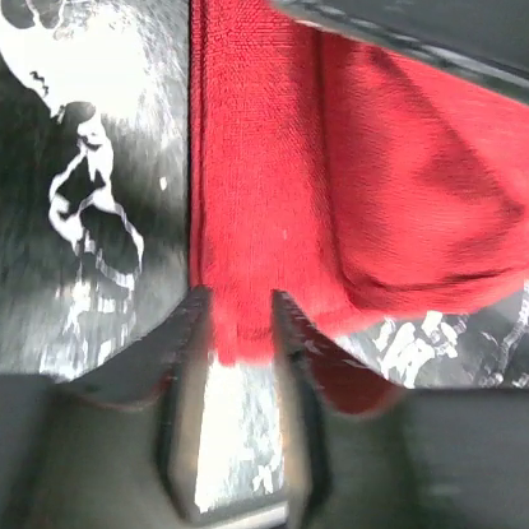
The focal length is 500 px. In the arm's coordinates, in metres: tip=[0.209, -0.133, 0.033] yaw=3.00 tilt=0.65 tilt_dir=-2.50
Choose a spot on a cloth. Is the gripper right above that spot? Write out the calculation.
Cloth: pixel (369, 185)
Going straight down, the gripper lands at: (216, 271)
Error right in the image ≈ 0.057 m
Error up in the image ≈ 0.022 m
Image right, in the arm's axes = (cos(yaw), sin(yaw)) = (cos(3.00), sin(3.00)) = (-0.990, 0.141)
Image up, in the arm's axes = (-sin(yaw), cos(yaw)) = (-0.141, -0.990)
Move = error right · image right + error up · image up = 0.057 · (-0.990, 0.141) + 0.022 · (-0.141, -0.990) = (-0.060, -0.014) m
New position = tip + move = (0.209, -0.133) + (-0.060, -0.014) = (0.149, -0.147) m
Length of the move = √((-0.060)² + (-0.014)²) = 0.062 m
Lined up (within 0.02 m)? 0.062 ≥ 0.02, so no
